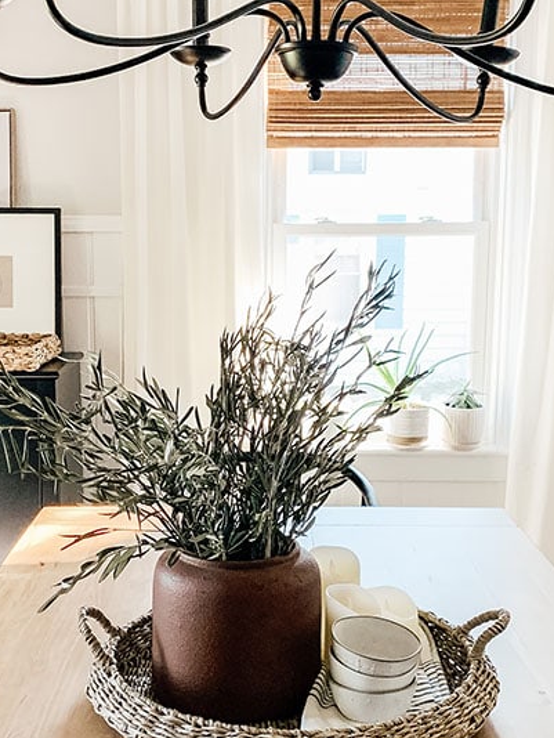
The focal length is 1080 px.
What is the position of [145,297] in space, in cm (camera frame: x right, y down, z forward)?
(-41, -22, 335)

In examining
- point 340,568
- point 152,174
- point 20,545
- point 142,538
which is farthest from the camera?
point 152,174

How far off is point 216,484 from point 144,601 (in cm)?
60

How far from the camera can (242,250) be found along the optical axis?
3.40m

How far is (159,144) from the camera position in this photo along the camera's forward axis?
333cm

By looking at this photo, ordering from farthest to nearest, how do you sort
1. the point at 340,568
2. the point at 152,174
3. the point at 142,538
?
the point at 152,174 > the point at 340,568 > the point at 142,538

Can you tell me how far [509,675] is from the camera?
1.50 meters

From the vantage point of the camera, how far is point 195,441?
3.99 ft

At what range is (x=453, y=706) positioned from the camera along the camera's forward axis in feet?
4.10

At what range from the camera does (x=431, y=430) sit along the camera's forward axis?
12.2 feet

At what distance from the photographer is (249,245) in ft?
11.2

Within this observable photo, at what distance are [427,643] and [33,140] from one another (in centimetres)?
246

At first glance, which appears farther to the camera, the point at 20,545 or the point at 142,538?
the point at 20,545

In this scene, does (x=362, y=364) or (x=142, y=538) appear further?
(x=362, y=364)

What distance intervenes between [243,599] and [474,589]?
75 cm

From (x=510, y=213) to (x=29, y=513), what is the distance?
5.86ft

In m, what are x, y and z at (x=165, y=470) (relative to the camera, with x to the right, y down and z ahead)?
(-0.13, 0.11, 1.21)

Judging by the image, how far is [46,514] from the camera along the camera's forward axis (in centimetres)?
233

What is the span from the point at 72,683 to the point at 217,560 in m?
0.36

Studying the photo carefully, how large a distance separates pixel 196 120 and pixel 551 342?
130cm

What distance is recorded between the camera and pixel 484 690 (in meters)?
1.30

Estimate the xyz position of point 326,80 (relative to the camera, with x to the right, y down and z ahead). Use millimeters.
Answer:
(73, -424, 1612)
